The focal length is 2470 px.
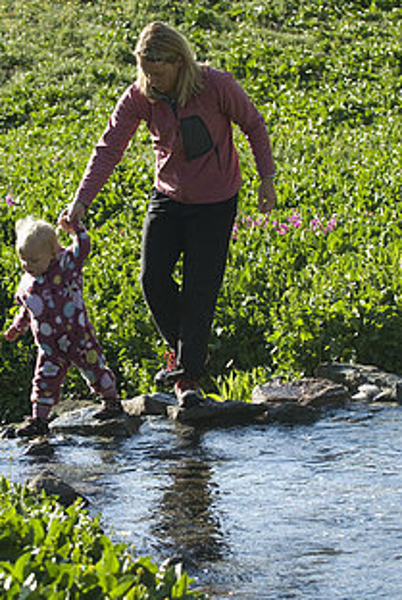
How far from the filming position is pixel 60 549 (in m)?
9.79

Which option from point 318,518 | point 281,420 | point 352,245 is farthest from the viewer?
point 352,245

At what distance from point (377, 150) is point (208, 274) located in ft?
40.7

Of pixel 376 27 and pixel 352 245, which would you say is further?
pixel 376 27

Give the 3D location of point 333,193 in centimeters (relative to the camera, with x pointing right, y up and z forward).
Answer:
(139, 112, 2586)

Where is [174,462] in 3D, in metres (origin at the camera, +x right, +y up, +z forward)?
(-0.17, -1.03, 15.61)

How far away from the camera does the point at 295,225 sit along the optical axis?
23296 millimetres

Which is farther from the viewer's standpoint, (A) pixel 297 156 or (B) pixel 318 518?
(A) pixel 297 156

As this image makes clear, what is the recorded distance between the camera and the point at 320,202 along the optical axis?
2515 cm

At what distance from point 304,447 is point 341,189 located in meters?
10.0

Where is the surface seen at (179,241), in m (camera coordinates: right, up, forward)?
(-0.15, 0.41, 17.09)

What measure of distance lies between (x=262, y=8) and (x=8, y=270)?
862 inches

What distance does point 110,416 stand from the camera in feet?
56.4

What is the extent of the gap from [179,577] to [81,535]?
114 cm

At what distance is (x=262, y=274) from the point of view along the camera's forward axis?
21.2 meters

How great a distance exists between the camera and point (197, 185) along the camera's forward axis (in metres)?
16.4

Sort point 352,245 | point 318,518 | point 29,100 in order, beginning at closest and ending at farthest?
point 318,518 < point 352,245 < point 29,100

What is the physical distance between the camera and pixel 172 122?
53.0ft

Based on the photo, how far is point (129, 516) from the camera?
1352cm

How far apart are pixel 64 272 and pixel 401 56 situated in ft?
73.7

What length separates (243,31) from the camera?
1628 inches

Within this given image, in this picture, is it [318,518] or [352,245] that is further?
[352,245]

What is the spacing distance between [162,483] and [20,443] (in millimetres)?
2433
